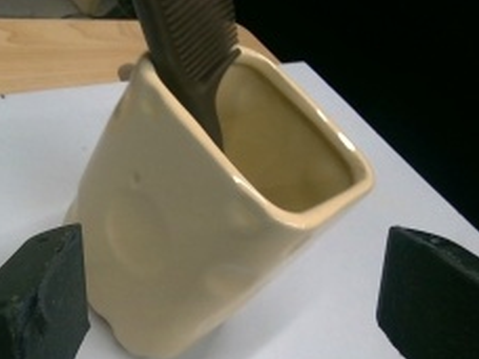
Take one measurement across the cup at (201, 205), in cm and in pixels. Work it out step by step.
Physical size ≈ 7.8 cm
Endpoints: (115, 110), (267, 277)
Size in pixels = √((267 − 115)² + (277 − 110)²) = 226 px
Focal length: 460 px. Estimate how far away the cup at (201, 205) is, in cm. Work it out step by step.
Distance from the camera = focal length × physical size / size in pixels = 460 × 7.8 / 226 = 15.9 cm
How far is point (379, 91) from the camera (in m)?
1.09
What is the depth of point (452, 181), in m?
1.04
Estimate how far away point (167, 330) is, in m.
0.18
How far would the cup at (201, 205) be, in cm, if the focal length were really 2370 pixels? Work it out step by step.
Distance from the camera = focal length × physical size / size in pixels = 2370 × 7.8 / 226 = 81.8 cm
